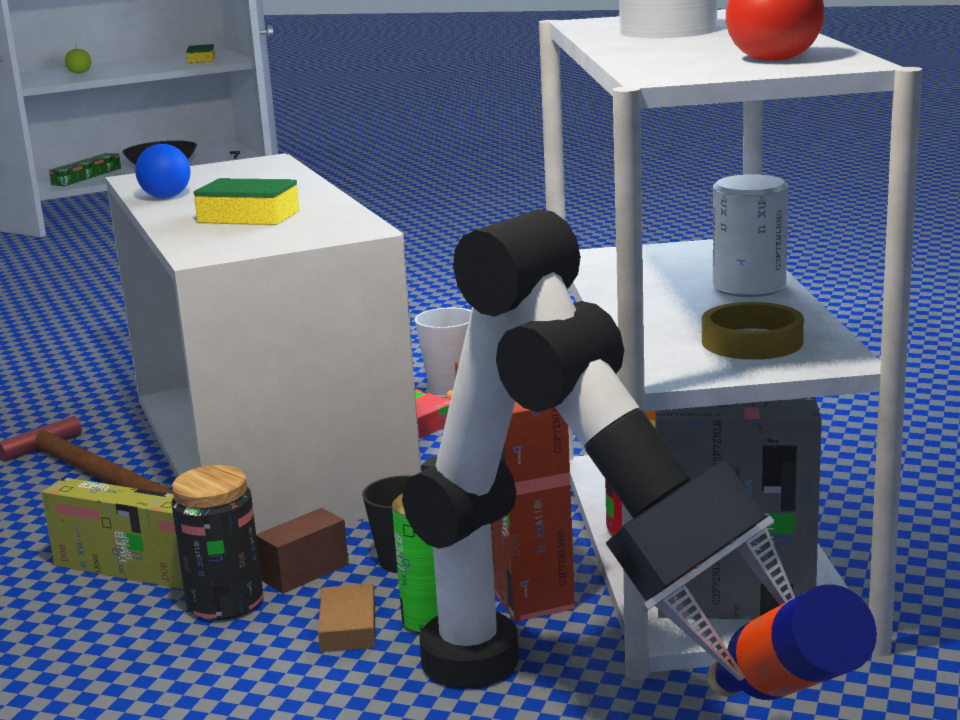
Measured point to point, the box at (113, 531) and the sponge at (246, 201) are 0.39 meters apart.
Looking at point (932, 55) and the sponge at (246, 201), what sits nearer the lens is the sponge at (246, 201).
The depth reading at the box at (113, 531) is 1.50 meters.
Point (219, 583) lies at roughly 1.40 meters from the camera.
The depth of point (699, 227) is 2.70 meters.
